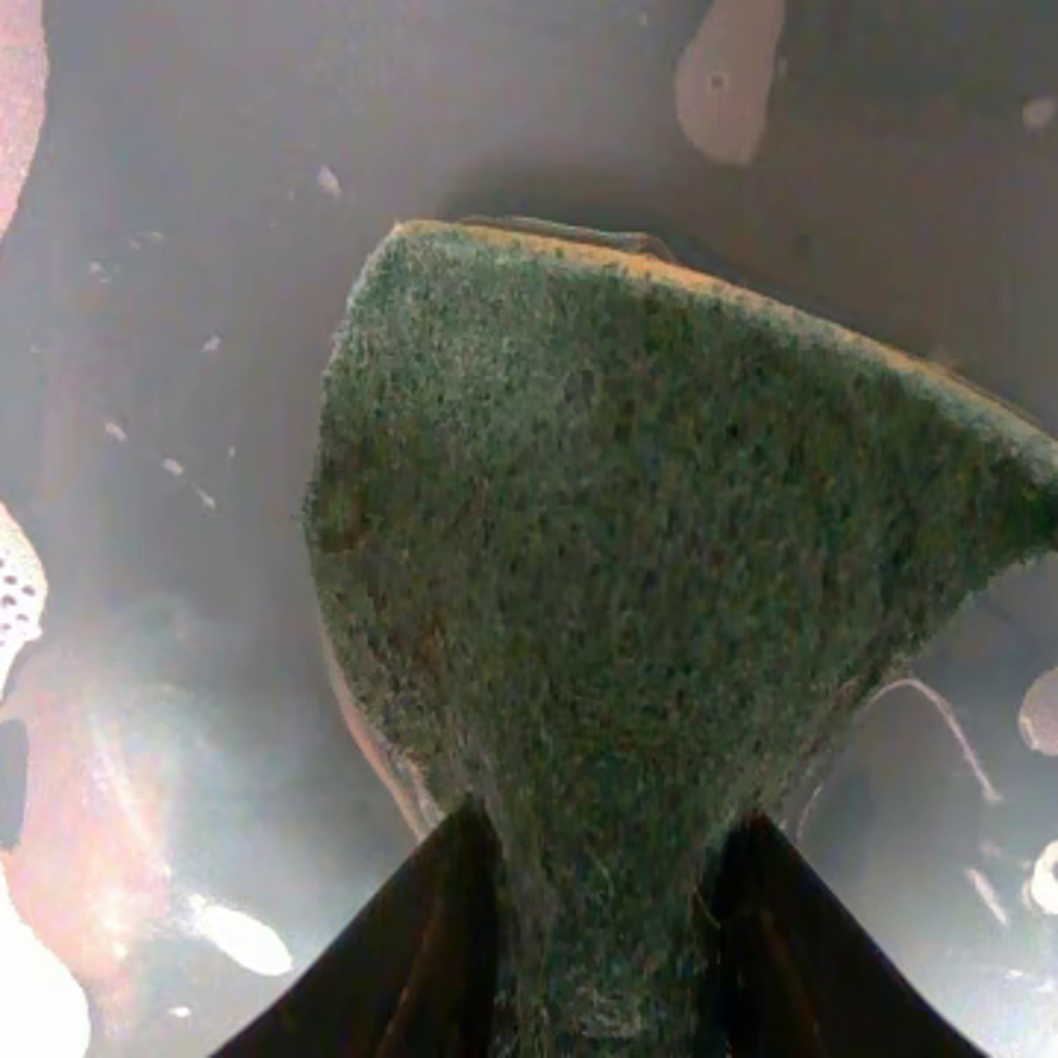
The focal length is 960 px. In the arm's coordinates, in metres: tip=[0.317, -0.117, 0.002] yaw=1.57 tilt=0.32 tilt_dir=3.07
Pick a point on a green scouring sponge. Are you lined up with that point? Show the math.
Green scouring sponge: pixel (659, 530)
Going straight down, the gripper lands at: (598, 868)
Offset right in the image ~ 0.005 m
Offset up in the image ~ 0.035 m
Image right, in the arm's axes = (cos(yaw), sin(yaw)) = (cos(1.57), sin(1.57)) = (0.001, 1.000)
Image up, in the arm's axes = (-sin(yaw), cos(yaw)) = (-1.000, 0.001)
Move = offset right * image right + offset up * image up = 0.005 * (0.001, 1.000) + 0.035 * (-1.000, 0.001) = (-0.035, 0.005) m
Goal = tip + move = (0.317, -0.117) + (-0.035, 0.005) = (0.282, -0.112) m
Distance to move = sqrt((-0.035)**2 + 0.005**2) = 0.035 m
Lined up (within 0.02 m)? 0.035 >= 0.02, so no
